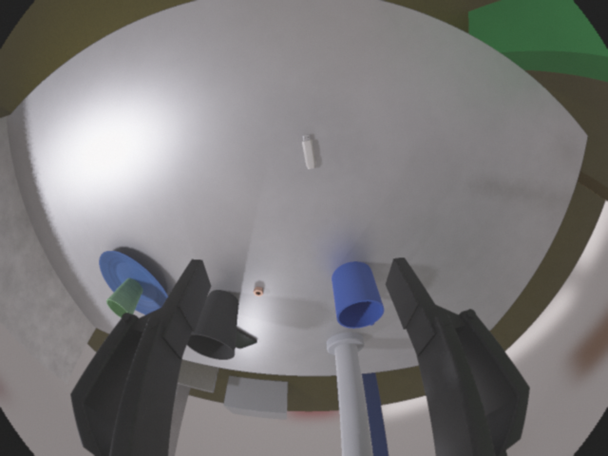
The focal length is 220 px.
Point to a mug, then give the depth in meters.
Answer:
(355, 290), 0.288 meters

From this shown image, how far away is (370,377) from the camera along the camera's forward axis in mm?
1501

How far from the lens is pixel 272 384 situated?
7.104 ft

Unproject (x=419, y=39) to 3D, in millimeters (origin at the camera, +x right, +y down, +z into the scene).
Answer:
(140, -228, 168)

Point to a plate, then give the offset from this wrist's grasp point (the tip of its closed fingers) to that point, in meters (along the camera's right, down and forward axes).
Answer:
(125, 270), offset (-0.382, 0.068, 0.250)

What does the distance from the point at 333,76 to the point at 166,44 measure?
0.22 metres

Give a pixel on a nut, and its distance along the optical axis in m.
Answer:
(258, 292), 0.376 m

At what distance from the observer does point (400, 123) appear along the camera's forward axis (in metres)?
0.23

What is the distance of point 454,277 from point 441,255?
3.57 inches

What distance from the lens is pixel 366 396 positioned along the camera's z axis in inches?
53.56

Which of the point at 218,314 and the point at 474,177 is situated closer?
the point at 474,177

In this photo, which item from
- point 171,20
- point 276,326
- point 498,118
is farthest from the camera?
point 276,326

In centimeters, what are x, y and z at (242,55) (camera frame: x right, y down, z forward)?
(-7.0, -19.6, 18.8)

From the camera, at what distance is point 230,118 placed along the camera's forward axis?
0.748 feet

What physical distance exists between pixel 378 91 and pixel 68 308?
112.0cm

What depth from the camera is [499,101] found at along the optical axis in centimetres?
19.3

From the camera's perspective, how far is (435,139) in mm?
236

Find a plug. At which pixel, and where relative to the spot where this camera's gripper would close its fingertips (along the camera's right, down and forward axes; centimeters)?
(309, 152), offset (0.9, -11.2, 13.7)

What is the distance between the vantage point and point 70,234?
31.7cm

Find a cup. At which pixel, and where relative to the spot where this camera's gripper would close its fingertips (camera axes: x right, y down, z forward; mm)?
[217, 327], offset (-133, 132, 192)

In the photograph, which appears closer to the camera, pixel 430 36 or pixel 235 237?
pixel 430 36

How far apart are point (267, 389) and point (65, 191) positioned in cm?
271.9
